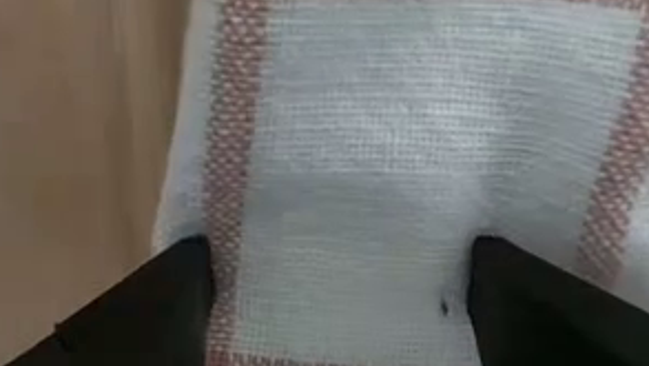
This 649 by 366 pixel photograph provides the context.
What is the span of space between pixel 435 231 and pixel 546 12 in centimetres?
3.5

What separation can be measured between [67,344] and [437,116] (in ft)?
0.193

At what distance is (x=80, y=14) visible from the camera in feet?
0.325

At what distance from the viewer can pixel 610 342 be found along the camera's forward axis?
0.074m

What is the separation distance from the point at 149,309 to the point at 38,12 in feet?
0.159

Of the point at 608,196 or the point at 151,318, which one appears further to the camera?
the point at 608,196

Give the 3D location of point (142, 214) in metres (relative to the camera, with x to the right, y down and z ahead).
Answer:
(-0.027, 0.005, 0.106)

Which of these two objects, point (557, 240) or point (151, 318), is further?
point (557, 240)

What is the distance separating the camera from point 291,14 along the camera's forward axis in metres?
0.098

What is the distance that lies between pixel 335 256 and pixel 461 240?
0.019 metres

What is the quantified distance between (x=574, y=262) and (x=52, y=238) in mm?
78

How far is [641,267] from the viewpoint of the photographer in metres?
0.109

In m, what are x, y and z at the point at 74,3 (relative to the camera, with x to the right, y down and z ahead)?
(-0.035, -0.025, 0.099)

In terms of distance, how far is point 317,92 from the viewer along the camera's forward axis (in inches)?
3.97

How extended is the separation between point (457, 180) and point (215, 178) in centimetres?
3.5

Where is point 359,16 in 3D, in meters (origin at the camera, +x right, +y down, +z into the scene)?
(0.005, -0.023, 0.099)

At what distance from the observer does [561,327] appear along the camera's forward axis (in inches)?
3.19

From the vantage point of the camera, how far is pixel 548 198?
0.351 ft

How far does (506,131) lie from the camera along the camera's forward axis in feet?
0.343

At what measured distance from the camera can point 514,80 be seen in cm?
10.2
